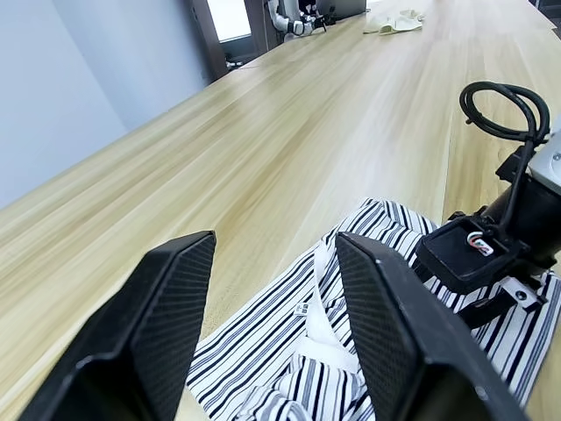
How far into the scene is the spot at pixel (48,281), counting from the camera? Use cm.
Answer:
39.3 centimetres
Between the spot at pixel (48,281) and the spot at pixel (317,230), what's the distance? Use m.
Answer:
0.404 metres
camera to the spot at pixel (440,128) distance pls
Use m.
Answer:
0.491 metres
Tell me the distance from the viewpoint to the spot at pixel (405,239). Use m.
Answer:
0.320 metres
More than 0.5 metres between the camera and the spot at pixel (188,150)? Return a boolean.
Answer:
true
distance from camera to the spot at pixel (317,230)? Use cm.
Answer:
36.4 centimetres
